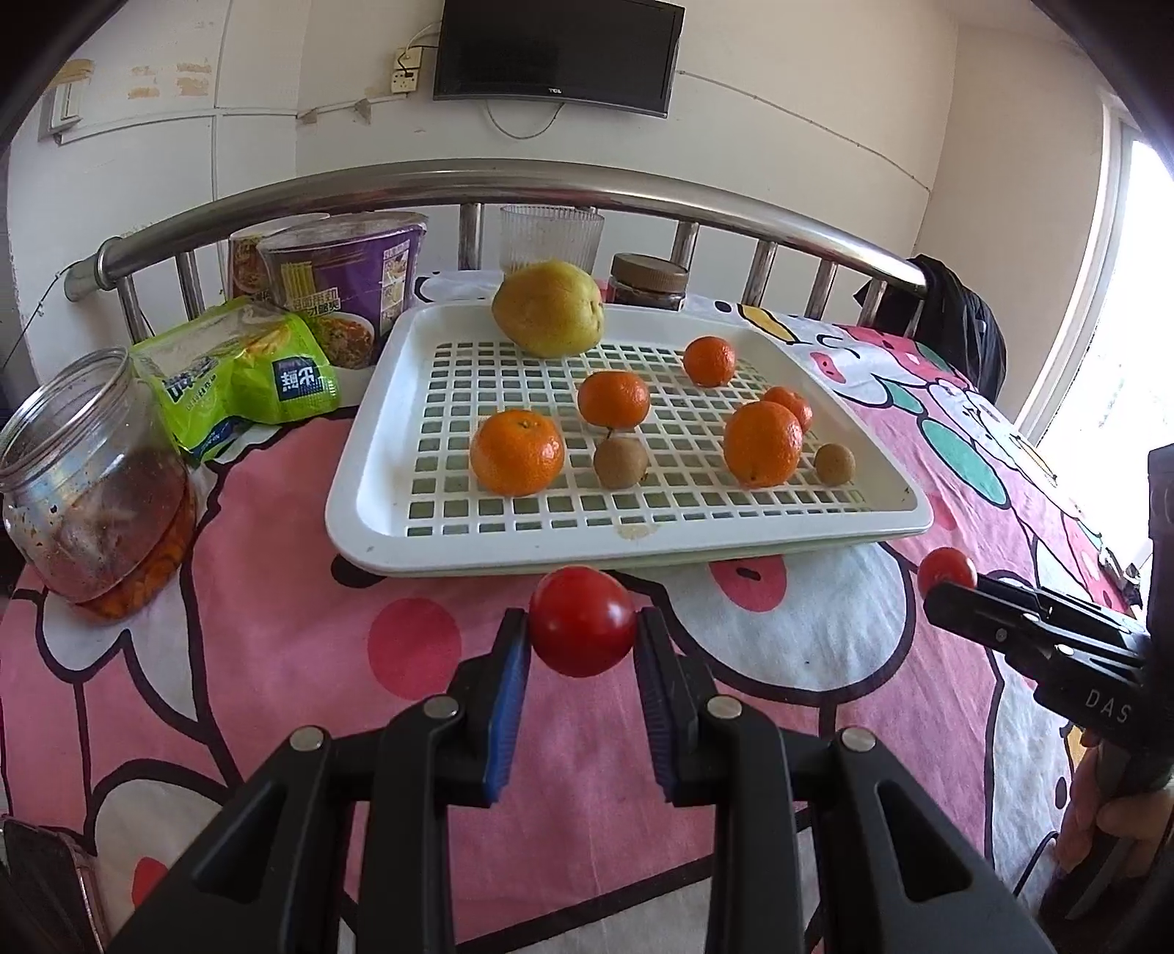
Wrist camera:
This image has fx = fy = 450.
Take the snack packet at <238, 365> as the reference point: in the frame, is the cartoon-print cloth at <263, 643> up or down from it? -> down
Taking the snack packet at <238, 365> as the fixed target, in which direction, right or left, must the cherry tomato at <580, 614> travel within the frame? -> left
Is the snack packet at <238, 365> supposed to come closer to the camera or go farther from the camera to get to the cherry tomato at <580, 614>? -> closer
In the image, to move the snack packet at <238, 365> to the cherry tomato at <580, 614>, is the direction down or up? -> down
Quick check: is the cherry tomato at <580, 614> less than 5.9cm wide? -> yes
